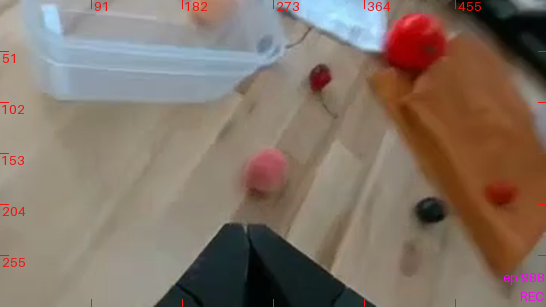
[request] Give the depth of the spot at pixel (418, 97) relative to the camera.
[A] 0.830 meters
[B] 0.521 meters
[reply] B
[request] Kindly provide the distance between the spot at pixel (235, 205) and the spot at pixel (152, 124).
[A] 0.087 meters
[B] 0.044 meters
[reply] A
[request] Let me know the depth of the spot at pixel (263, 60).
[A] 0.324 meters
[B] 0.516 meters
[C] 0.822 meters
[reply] A
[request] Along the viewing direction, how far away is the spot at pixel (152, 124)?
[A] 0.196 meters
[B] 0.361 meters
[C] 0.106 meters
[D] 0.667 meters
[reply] B
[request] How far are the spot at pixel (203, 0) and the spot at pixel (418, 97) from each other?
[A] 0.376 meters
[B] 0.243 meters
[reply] B
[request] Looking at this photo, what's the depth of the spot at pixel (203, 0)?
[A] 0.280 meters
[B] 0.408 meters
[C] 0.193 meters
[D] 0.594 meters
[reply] B
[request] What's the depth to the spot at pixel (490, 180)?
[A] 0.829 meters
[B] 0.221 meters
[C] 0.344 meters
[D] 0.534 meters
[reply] D
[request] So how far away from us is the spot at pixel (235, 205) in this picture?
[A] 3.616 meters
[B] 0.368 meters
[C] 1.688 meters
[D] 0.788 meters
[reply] B
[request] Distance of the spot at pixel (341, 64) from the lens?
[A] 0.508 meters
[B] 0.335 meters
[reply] A
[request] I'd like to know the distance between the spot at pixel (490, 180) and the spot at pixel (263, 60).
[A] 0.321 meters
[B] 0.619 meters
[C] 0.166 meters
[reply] A
